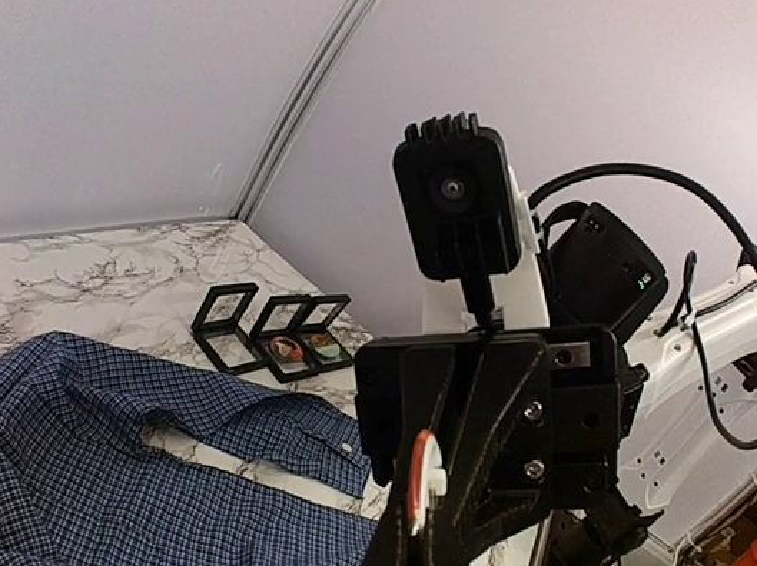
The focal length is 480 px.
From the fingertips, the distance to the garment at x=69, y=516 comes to 33 centimeters.
